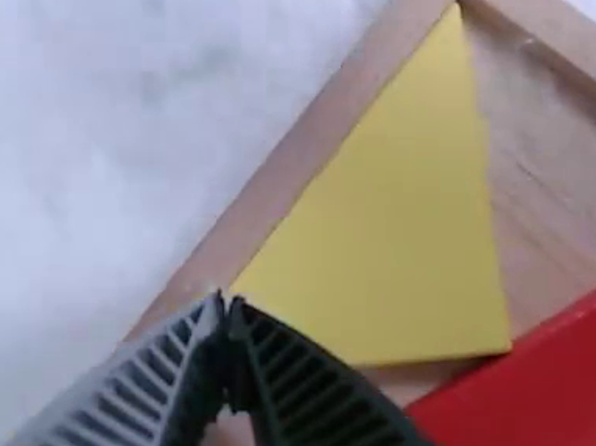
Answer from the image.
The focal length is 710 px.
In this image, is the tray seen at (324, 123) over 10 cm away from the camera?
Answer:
yes
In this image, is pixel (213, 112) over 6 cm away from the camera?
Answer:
yes
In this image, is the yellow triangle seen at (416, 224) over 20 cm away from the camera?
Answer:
no
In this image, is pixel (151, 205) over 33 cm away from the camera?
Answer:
no
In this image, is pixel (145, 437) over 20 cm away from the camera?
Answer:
no
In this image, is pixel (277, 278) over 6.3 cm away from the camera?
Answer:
yes
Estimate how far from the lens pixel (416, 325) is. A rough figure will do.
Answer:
Looking through the camera, pixel (416, 325) is about 14 cm away.
